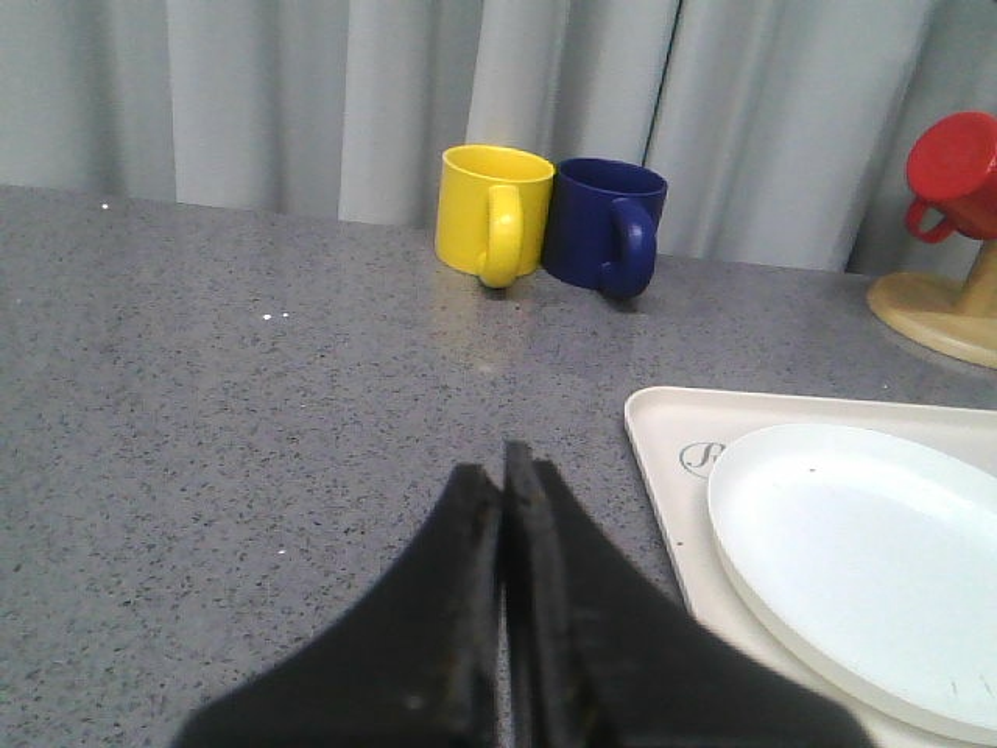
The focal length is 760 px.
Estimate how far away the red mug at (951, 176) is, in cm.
54.4
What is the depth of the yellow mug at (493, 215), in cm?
60.1
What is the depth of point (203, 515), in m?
0.340
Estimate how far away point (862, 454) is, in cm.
42.8
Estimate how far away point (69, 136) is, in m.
0.636
